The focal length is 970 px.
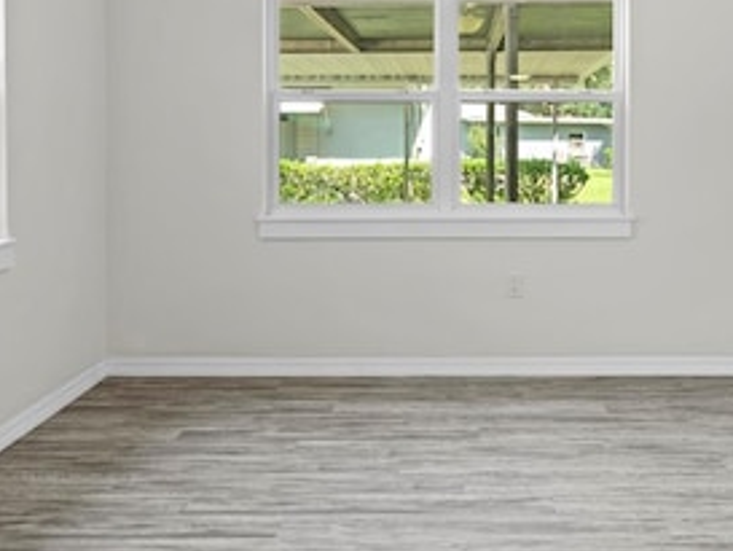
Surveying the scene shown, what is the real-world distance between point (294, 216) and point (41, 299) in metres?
1.23

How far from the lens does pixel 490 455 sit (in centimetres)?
371

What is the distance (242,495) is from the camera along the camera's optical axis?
3404mm

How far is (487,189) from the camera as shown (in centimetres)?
491

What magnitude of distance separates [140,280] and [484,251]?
5.59ft

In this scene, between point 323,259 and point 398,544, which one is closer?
point 398,544

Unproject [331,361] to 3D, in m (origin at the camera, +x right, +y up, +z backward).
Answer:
(-0.16, -0.41, -4.92)

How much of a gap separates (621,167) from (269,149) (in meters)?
1.77

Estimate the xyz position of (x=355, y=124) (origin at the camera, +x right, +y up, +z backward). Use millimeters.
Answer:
(-49, 767, -4898)

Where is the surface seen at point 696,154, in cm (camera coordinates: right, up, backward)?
(164, 59, -463)

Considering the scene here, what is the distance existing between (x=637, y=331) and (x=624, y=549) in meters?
2.07

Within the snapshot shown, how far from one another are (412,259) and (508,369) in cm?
73

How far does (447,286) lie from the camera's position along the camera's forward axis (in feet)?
15.9

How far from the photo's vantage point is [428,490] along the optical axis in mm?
3383

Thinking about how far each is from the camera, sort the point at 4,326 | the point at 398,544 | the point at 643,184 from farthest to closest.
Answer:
1. the point at 643,184
2. the point at 4,326
3. the point at 398,544

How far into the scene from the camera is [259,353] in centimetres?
495

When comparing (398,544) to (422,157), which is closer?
(398,544)

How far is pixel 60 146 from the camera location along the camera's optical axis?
436 cm

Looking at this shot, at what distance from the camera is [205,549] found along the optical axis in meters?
3.00

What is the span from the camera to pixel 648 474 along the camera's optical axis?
11.4 ft

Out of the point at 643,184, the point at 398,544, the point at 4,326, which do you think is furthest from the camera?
the point at 643,184

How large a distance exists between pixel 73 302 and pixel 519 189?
2.19 meters

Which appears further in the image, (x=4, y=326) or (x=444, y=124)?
(x=444, y=124)
